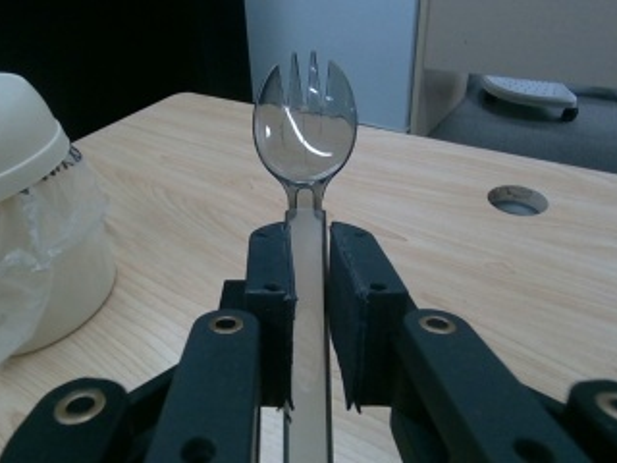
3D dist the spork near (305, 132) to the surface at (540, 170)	39cm.
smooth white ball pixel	No smooth white ball visible.
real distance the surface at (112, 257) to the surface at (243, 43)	145cm.
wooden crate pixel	No wooden crate in view.
